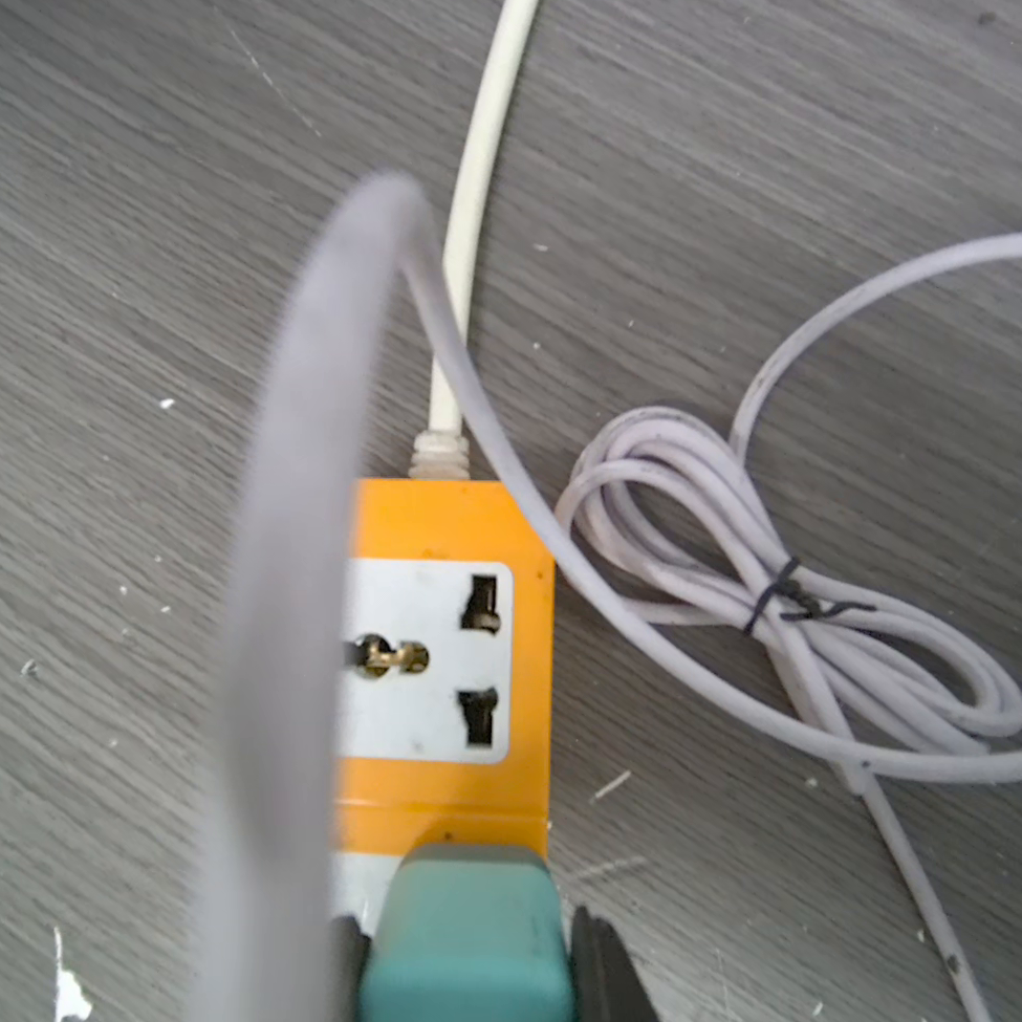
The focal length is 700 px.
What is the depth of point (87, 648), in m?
0.161
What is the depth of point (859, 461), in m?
0.154
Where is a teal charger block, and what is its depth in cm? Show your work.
Position in the image: (465, 986)
Opposite edges: (357, 1011), (574, 1011)
Span in the image = 574 − 357 = 217 px
Real span ≈ 2.1 cm
Depth = focal length × real span / span in the image = 700 × 2.1 / 217 = 6.8 cm
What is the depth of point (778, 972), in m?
0.146
